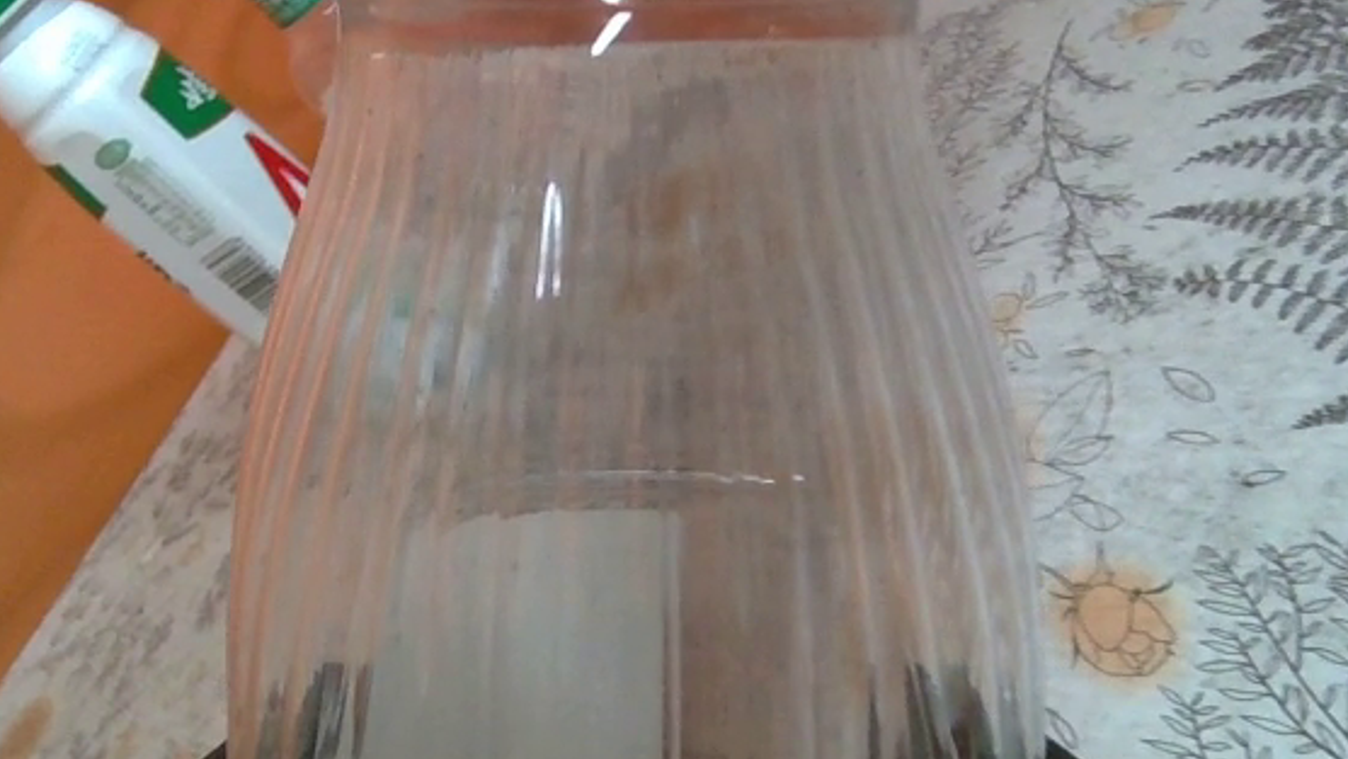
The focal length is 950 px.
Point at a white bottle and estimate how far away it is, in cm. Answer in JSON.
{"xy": [146, 146], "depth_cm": 28.4}
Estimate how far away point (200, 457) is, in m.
0.476
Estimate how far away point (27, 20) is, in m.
0.267
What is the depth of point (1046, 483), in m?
0.199
